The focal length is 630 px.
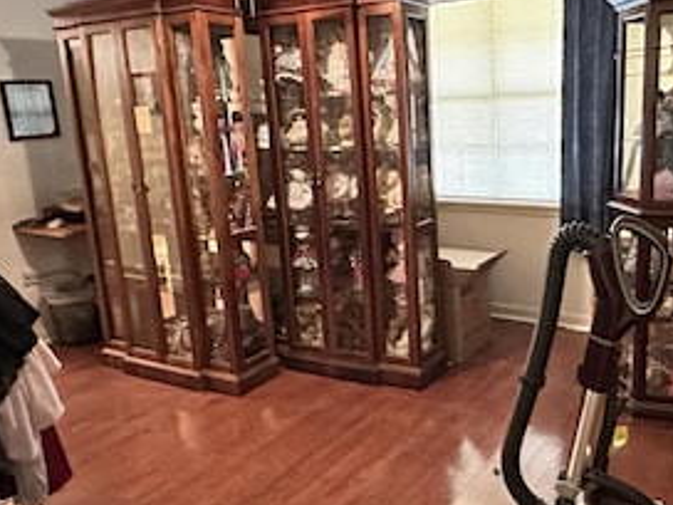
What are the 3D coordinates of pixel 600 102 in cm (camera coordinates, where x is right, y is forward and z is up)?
(149, 327, 84)

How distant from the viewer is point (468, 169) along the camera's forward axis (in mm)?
4140

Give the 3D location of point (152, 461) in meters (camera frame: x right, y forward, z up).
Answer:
(-0.73, 2.85, -0.88)

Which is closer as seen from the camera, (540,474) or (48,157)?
(540,474)

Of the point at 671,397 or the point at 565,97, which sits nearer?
the point at 671,397

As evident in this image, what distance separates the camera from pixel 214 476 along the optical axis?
2.67m

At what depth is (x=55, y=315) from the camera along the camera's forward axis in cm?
442

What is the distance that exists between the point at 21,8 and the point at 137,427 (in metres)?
2.77

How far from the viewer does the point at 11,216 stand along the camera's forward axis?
4.36 meters

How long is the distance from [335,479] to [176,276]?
62.3 inches

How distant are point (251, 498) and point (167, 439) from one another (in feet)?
2.33

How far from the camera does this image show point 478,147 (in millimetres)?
4059

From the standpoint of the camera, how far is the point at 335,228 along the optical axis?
3441mm

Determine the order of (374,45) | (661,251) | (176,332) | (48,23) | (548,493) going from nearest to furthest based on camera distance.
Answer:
(661,251)
(548,493)
(374,45)
(176,332)
(48,23)

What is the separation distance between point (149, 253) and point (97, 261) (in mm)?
444

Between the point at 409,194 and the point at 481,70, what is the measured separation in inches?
52.0

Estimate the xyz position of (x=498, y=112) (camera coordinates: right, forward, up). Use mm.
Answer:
(1083, 3920, 913)

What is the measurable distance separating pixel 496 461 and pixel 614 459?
479mm

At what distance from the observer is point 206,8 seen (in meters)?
3.18

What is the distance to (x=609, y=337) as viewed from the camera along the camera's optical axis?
1.33 m

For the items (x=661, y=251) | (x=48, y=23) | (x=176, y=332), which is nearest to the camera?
(x=661, y=251)

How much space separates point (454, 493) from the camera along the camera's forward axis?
2.33 m

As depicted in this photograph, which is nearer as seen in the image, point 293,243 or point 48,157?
point 293,243
